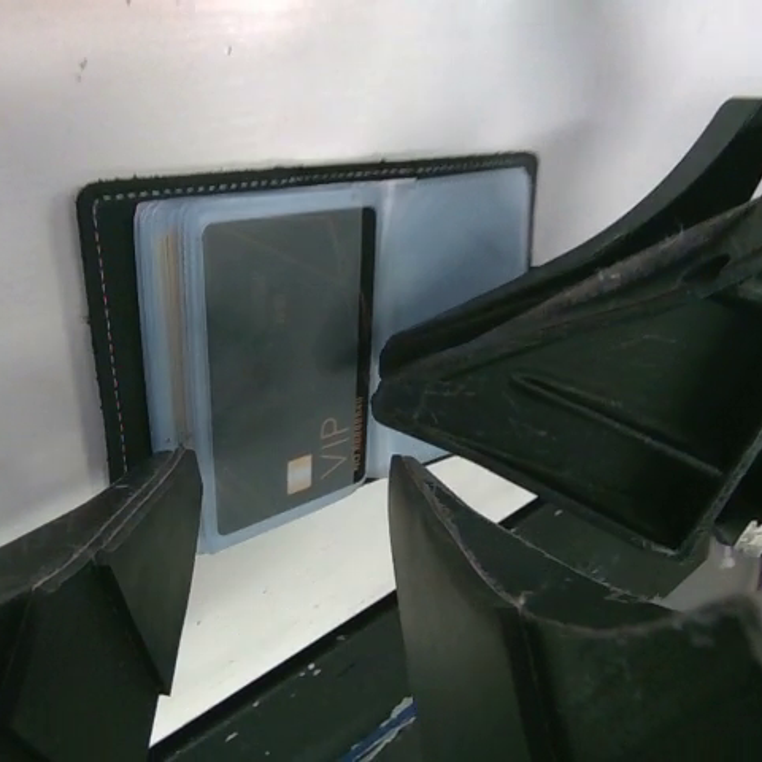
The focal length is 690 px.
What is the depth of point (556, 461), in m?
0.171
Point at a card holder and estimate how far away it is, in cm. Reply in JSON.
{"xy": [259, 270], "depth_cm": 17.0}
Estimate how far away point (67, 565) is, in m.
0.083
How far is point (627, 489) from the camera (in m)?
0.169
